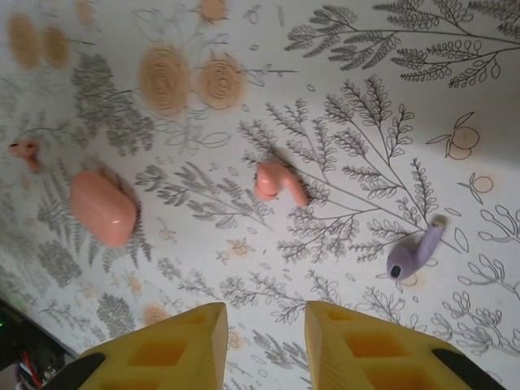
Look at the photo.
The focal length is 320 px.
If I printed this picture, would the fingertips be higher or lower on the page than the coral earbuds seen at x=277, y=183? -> lower
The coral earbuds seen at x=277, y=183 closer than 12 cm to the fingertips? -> yes
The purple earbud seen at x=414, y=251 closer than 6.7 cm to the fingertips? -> no
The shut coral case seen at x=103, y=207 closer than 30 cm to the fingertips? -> yes
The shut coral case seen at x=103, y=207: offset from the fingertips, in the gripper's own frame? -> left 11.2 cm, down 3.0 cm and forward 12.8 cm
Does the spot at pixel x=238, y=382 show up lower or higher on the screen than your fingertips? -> lower
